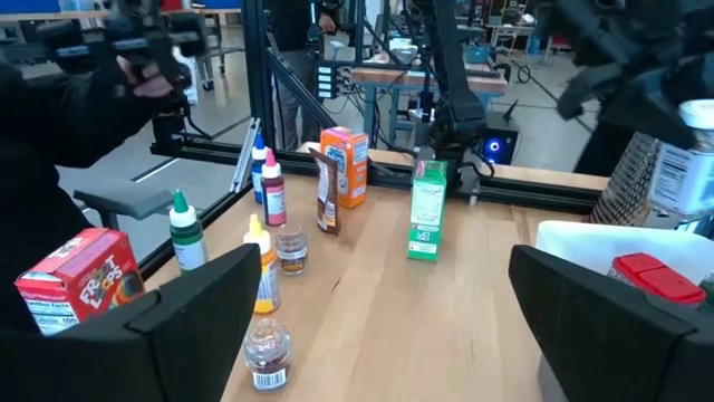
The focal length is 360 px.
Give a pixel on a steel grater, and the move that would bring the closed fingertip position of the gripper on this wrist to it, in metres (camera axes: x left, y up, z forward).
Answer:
(630,179), offset (-0.377, 0.046, 0.394)

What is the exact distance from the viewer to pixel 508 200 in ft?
2.127

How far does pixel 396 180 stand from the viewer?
68.7 centimetres

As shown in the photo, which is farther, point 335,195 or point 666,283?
point 335,195

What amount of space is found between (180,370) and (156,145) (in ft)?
2.827

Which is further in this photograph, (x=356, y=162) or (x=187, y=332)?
(x=356, y=162)

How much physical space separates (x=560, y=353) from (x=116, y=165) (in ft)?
10.911

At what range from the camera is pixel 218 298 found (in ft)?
0.262

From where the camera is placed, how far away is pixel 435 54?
2.087ft

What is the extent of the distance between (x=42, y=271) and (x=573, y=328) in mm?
345

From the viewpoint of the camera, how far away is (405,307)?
422mm

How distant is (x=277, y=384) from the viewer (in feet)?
1.051

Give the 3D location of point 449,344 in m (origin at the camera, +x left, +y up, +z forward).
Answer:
(-0.098, -0.152, 0.377)

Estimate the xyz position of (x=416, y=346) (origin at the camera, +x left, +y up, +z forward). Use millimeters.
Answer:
(-64, -153, 373)

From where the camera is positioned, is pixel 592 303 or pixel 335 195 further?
pixel 335 195

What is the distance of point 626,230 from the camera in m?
0.427

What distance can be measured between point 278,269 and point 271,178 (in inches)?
5.38

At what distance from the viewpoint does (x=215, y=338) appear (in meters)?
0.080
